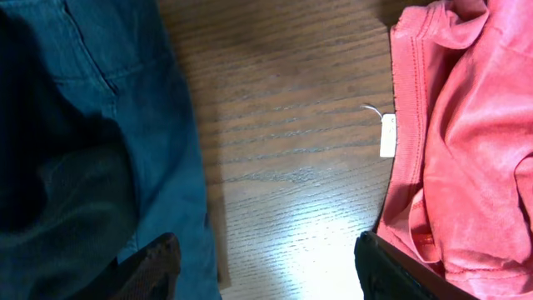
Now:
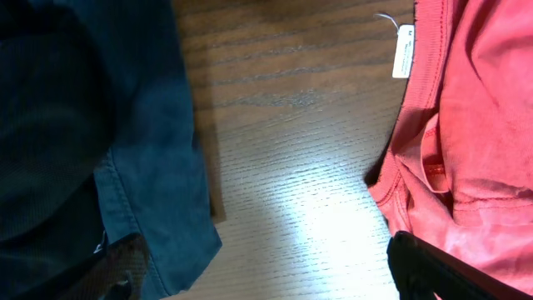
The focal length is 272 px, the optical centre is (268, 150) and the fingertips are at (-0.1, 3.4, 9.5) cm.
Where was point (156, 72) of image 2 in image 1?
[178, 166]
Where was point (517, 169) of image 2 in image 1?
[500, 241]
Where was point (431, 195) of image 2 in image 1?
[424, 264]
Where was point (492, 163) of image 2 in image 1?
[476, 235]
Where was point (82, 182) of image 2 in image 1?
[109, 264]
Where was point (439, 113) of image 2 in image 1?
[423, 188]
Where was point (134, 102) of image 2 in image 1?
[158, 191]
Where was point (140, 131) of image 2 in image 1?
[161, 216]
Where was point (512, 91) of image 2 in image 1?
[484, 171]
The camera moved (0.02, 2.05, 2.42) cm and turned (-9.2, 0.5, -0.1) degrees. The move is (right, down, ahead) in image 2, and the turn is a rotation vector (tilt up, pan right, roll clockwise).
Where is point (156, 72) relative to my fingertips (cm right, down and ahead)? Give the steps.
Match in image 1: (178, 166)
Lens distortion: small
Corrected for the turn = (178, 166) rotated by (9.2, -0.5, 0.1) degrees = (175, 122)
Disparity in y = 122 - 72 = 50 px
Pixels from centre = 122 - 150 = -28 px
Depth = (focal length × move down - pixels from centre × move ahead) / disparity = (272 × 2.05 - (-28) × 2.42) / 50 = (557.6 - (-67.76)) / 50 = 625.36 / 50 = 12.5 cm
Right of the camera = (x - centre x) × depth / focal length = (156 - 268) × 12.5 / 272 = -5.1 cm
Down from the camera = (y - centre y) × depth / focal length = (72 - 150) × 12.5 / 272 = -3.6 cm
Offset = (right, down, depth) - fingertips = (-5.1, -3.6, 12.5) - (-0.1, 3.4, 9.5) = (-5.0, -7.0, 3.0) cm
Between the fingers? no
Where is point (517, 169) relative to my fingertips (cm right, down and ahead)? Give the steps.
Match in image 1: (500, 241)
Lens distortion: small
Corrected for the turn = (500, 241) rotated by (9.2, -0.5, 0.1) degrees = (487, 194)
Disparity in x = 487 - 517 = -30 px
Pixels from centre = 487 - 268 = 219 px
Depth = (focal length × move right - pixels from centre × move ahead) / disparity = (272 × 0.02 - 219 × 2.42) / (-30) = (5.44 - 529.98) / (-30) = -524.54 / (-30) = 17.5 cm
Right of the camera ≈ 16.3 cm
Down from the camera ≈ 1.3 cm
Offset = (right, down, depth) - fingertips = (16.3, 1.3, 17.5) - (-0.1, 3.4, 9.5) = (16.4, -2.1, 8.0) cm
Between the fingers? no
